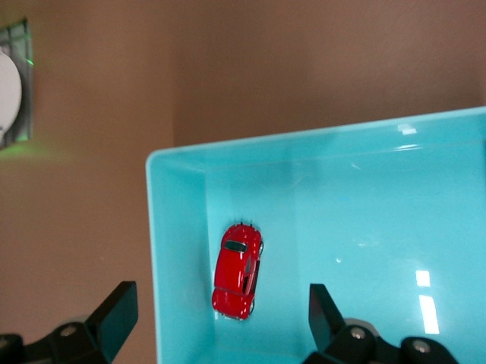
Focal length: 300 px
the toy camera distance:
30.6cm.
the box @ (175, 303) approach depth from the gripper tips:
10.7cm.
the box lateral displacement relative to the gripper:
5.4cm to the left.
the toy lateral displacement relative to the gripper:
0.5cm to the right.
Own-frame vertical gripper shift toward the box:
Down.
